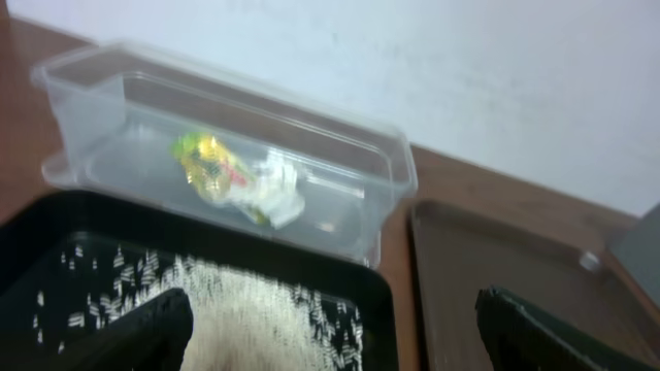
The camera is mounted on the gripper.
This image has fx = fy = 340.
the shallow black tray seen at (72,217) along-axis offset from the jaw tips ... 0.150 m
the shallow black tray horizontal side vs hand ... left
